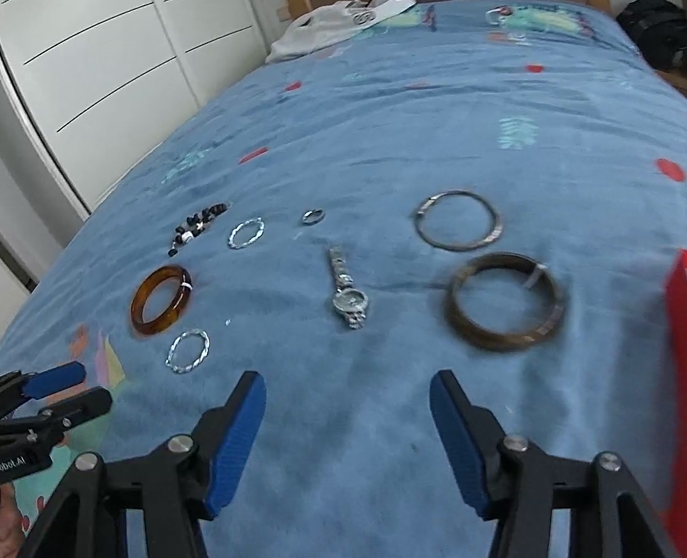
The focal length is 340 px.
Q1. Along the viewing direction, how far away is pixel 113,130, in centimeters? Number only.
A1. 93.3

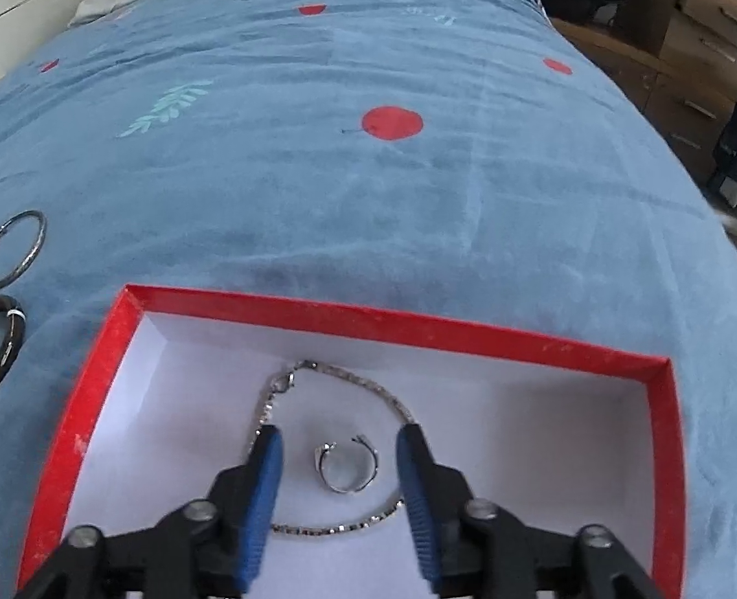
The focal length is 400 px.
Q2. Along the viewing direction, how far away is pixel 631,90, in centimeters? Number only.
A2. 99.5

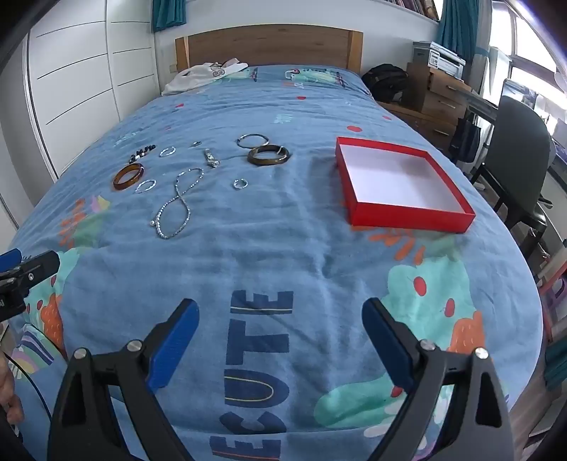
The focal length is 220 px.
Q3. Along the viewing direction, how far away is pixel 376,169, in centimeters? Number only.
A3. 36.2

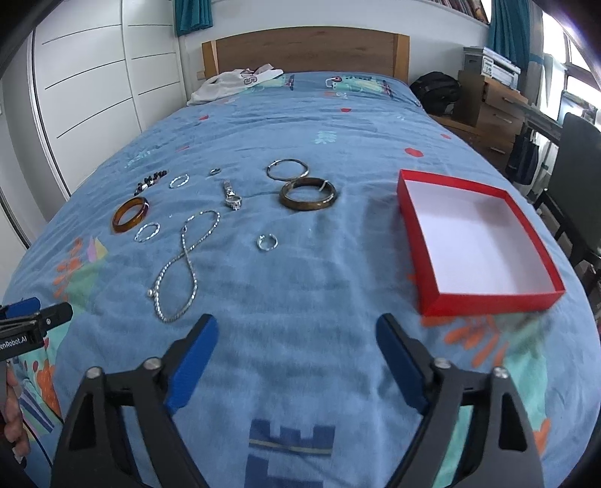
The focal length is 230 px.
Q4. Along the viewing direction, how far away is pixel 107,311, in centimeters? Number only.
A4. 19.3

